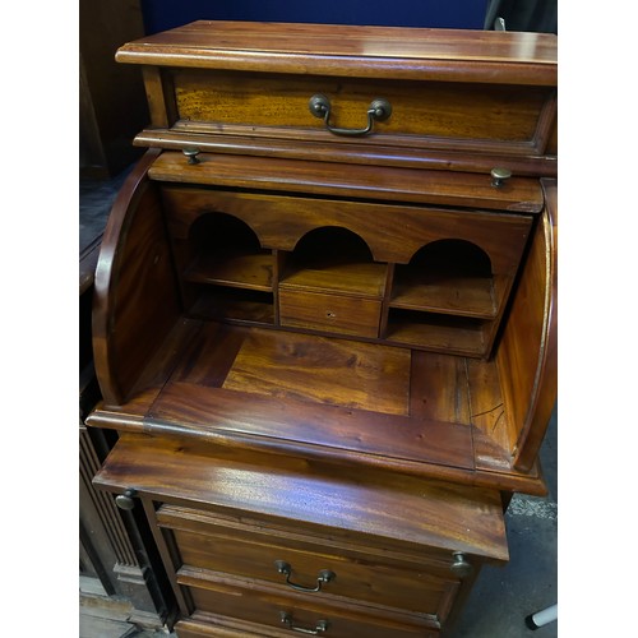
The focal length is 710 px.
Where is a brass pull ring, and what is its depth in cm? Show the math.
Pixel: (373, 114)
Opposite edges: (310, 111), (388, 116)
Size in the image = sqrt((388 - 310)**2 + (116 - 111)**2) = 78 px
Actual size ~ 10.5 cm
Distance = focal length * actual size / size in the image = 710 * 10.5 / 78 = 95.6 cm
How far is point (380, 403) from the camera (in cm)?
105.0
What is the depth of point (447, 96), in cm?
93.6
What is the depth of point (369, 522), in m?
0.953
